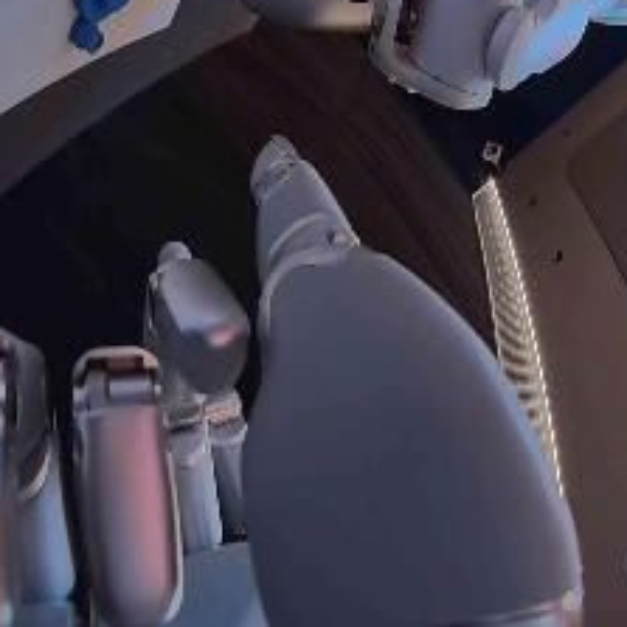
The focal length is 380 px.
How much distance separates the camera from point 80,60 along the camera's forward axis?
24.7 cm

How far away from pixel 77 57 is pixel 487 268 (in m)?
2.36

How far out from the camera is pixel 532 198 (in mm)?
2165

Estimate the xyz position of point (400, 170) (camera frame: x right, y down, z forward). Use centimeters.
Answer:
(43.6, -56.7, 181.3)

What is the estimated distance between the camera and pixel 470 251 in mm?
2207

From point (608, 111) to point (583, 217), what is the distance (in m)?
0.80

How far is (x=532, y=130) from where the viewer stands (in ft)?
7.76

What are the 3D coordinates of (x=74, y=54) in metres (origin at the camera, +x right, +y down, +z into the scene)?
(-0.184, -0.165, 0.234)

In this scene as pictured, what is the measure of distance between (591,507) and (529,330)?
0.84 meters

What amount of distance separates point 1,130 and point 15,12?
9.2cm

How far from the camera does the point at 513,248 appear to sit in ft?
7.01

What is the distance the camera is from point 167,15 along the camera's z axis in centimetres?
33.6

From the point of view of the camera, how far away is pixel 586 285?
5.293 ft

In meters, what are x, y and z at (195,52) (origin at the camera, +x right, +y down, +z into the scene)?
(-0.177, -0.325, 0.515)

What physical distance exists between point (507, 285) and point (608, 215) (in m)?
0.66

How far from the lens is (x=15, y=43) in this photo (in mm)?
166

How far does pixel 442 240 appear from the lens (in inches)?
75.03

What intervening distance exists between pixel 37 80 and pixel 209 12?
31.3cm
